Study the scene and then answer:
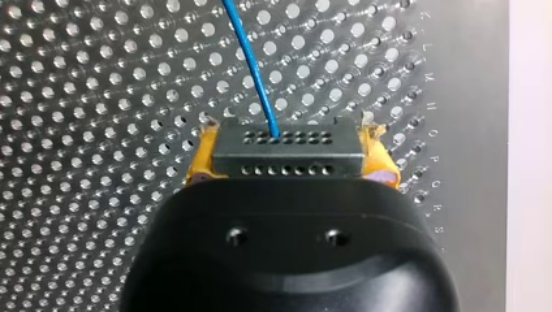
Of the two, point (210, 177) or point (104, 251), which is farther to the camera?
point (104, 251)

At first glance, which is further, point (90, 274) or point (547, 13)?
point (90, 274)

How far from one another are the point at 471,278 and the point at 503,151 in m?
0.112

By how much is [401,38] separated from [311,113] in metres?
0.078

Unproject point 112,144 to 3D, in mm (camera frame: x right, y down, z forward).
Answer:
(-133, -12, 320)

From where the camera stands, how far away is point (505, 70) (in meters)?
0.258

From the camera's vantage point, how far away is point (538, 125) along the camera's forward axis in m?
0.274

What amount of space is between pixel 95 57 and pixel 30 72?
0.058 m

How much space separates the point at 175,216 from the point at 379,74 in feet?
0.743

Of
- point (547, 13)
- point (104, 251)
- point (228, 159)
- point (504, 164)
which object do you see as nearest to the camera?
point (228, 159)

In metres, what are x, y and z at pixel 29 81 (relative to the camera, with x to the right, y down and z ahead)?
(-0.194, -0.062, 0.309)

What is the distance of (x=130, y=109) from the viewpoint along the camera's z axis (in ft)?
1.000

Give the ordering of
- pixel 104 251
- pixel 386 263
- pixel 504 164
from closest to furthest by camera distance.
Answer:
pixel 386 263 → pixel 504 164 → pixel 104 251

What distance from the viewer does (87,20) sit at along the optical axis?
28.4cm

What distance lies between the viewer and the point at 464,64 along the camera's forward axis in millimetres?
260

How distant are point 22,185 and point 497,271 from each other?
41.0 cm

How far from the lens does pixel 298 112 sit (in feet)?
0.953

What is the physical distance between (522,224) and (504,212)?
2.3 cm

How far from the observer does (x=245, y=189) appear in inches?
3.20

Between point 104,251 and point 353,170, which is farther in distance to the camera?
point 104,251

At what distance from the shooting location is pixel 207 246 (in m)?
0.068

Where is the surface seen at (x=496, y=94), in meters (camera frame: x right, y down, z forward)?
(0.149, -0.045, 0.264)

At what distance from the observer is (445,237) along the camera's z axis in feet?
1.017
